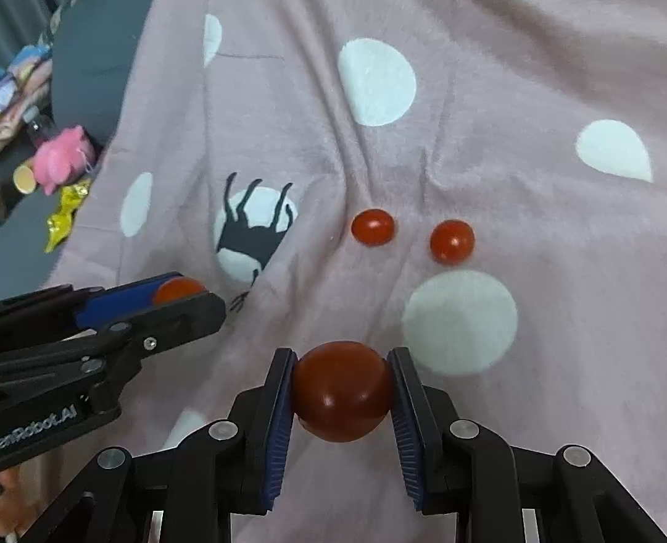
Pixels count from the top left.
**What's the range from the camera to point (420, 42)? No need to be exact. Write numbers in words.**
ten inches

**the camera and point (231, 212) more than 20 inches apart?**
no

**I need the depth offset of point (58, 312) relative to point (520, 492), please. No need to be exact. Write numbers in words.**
three inches

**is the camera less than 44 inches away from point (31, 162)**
yes

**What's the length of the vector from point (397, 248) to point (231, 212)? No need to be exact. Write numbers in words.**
five inches

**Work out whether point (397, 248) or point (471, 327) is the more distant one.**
point (397, 248)

